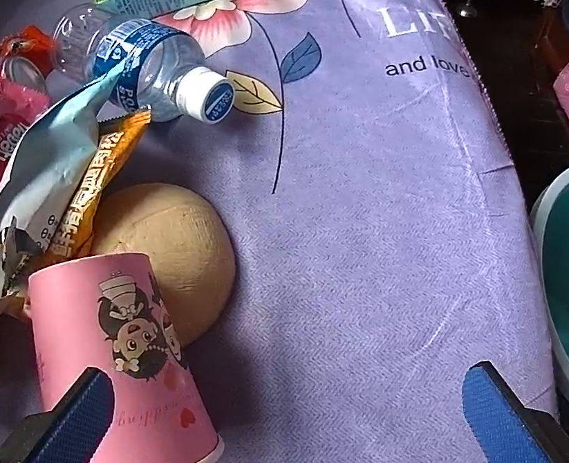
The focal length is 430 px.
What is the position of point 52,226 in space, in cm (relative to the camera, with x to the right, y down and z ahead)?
(-11.2, -0.3, 18.4)

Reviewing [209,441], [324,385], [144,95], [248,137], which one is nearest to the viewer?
[209,441]

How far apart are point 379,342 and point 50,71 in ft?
1.137

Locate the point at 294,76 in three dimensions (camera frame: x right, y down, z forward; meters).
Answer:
(0.007, -0.110, 0.287)

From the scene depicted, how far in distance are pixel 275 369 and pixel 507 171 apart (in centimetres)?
18.4

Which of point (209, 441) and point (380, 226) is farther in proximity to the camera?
point (380, 226)

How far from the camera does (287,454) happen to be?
0.578ft

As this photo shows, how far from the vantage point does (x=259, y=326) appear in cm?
20.6

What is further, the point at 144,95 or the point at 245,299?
the point at 144,95

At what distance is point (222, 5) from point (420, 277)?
28.7 centimetres

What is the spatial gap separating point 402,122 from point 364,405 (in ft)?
0.570

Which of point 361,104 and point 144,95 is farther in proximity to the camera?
point 361,104

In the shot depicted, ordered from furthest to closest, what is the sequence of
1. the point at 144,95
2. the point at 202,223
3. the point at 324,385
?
1. the point at 144,95
2. the point at 202,223
3. the point at 324,385

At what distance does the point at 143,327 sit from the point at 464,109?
236 mm

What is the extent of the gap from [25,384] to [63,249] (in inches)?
3.52

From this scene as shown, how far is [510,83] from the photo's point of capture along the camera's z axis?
0.951 m

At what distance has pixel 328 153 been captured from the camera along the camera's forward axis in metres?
0.252

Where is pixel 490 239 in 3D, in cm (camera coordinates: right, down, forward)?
(11.4, 0.3, 21.6)

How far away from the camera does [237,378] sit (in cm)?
19.6

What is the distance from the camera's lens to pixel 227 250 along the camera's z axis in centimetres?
21.8

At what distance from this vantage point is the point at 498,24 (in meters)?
1.056

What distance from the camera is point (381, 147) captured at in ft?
0.827

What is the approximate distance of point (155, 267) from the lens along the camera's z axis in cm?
19.3
